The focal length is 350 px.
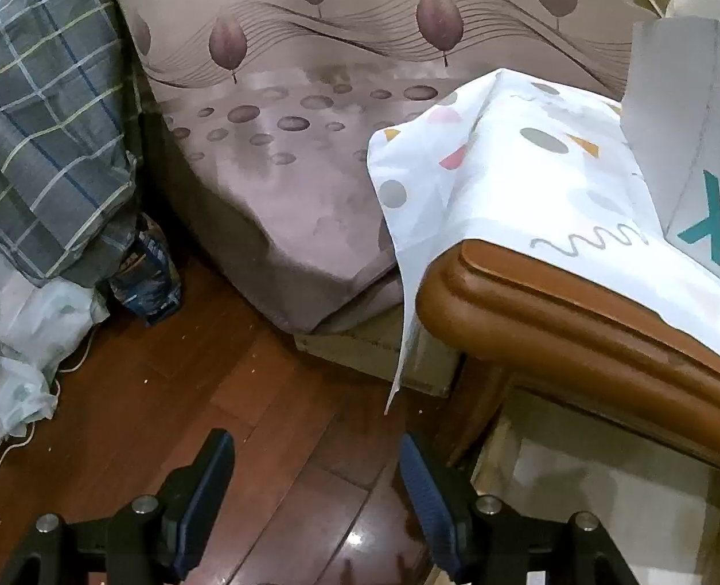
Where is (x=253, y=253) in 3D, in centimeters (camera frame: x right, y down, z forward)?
(-17.4, -6.6, 56.0)

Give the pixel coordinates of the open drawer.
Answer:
(609, 518)

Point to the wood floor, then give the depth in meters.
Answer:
[219, 404], 0.594 meters

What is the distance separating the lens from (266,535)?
430 mm

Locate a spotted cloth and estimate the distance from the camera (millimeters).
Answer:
[506, 186], 138 millimeters

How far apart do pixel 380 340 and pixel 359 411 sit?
0.14 meters

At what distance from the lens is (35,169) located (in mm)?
398

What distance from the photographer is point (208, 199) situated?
22.19 inches

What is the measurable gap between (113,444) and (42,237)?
0.47 m

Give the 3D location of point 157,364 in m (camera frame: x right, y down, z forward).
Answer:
(-0.438, 0.148, 0.662)

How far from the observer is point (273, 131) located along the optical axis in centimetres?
46.5

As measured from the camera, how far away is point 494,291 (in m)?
0.11

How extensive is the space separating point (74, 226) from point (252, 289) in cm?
37.4

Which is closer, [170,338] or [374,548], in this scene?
[374,548]

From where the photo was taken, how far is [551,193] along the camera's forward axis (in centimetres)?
13.6

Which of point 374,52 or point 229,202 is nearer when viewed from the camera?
point 374,52

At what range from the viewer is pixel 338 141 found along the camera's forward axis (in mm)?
456

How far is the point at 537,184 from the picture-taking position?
0.459ft

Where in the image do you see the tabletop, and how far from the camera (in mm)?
[580, 323], 97 mm

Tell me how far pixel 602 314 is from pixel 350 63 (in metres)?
0.43

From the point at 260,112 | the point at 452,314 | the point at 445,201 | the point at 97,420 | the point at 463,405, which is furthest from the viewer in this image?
the point at 97,420
